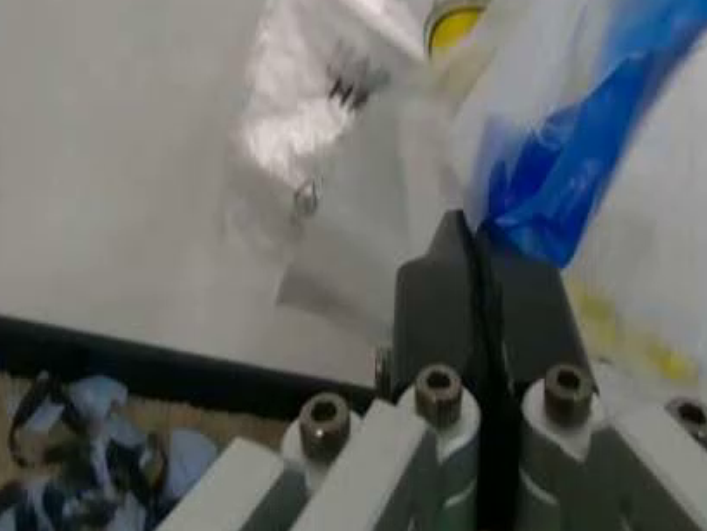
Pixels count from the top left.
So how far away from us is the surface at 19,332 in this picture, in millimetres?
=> 522
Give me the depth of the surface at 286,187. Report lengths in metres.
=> 0.421
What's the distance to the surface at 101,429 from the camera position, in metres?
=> 0.529
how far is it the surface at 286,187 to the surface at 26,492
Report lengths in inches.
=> 11.3
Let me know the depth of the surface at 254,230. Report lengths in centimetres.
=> 43.6
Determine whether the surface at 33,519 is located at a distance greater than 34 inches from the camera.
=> no
